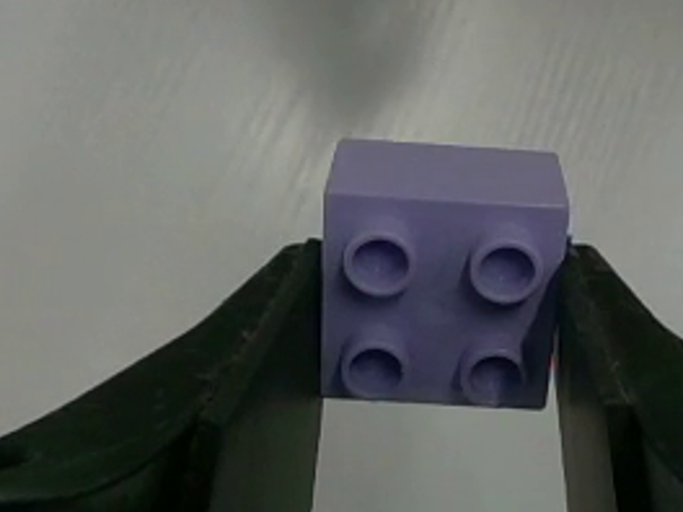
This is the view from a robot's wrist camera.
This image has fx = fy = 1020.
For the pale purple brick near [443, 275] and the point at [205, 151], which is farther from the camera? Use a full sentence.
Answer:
In terms of distance to the camera, between the pale purple brick near [443, 275] and the point at [205, 151] the larger belongs to the point at [205, 151].
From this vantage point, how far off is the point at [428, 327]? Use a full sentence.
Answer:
The point at [428, 327] is at a depth of 13.4cm.
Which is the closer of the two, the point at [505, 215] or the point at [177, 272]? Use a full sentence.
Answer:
Depth-wise, of the point at [505, 215] and the point at [177, 272], the nearer is the point at [505, 215].
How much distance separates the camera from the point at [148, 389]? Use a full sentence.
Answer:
The camera sees the point at [148, 389] at a depth of 9.6cm.
